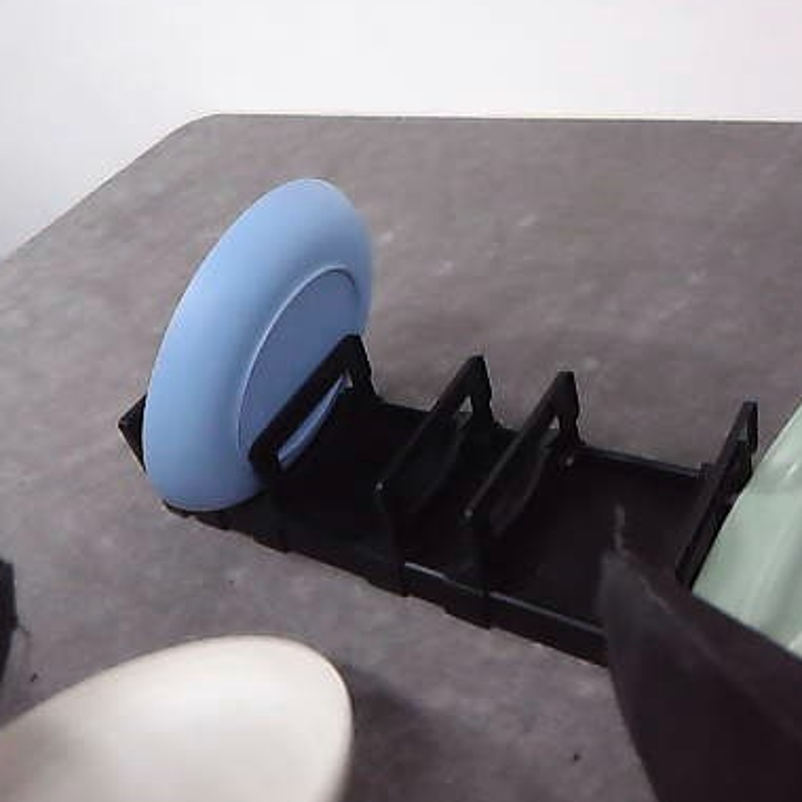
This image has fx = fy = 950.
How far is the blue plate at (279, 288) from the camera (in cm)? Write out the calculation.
True size: about 18.3 cm
Edge pixels: (156, 489), (345, 199)
Size in pixels = sqrt((345 - 156)^2 + (489 - 199)^2) = 346 px
Distance from the camera = focal length * true size / size in pixels = 950 * 18.3 / 346 = 50.2 cm
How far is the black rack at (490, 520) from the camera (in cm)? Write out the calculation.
True size: about 22.6 cm
Edge pixels: (286, 407), (712, 544)
Size in pixels = sqrt((712 - 286)^2 + (544 - 407)^2) = 447 px
Distance from the camera = focal length * true size / size in pixels = 950 * 22.6 / 447 = 48.0 cm
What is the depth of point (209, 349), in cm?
45.1
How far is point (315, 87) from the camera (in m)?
1.002
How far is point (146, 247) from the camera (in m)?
0.916
